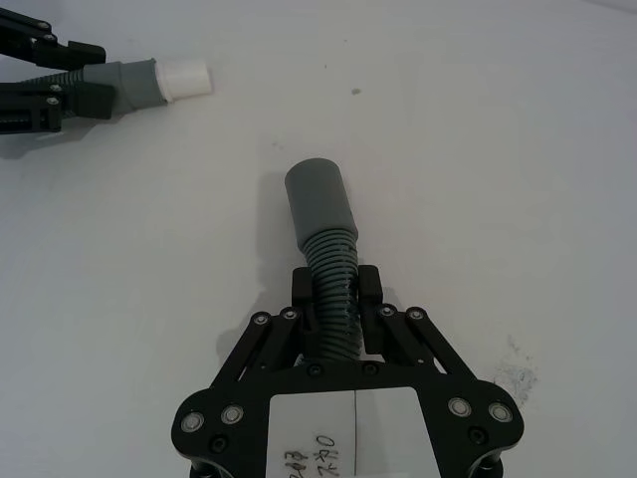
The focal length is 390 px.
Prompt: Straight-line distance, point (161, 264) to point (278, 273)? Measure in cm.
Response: ~5.5 centimeters

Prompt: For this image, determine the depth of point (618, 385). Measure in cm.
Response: ~15.9 centimeters

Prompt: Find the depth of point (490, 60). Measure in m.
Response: ~0.231 meters

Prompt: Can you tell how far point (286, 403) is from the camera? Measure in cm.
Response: ~10.7 centimeters

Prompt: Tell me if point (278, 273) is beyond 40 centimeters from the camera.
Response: nope

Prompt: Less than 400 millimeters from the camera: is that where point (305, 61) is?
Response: yep

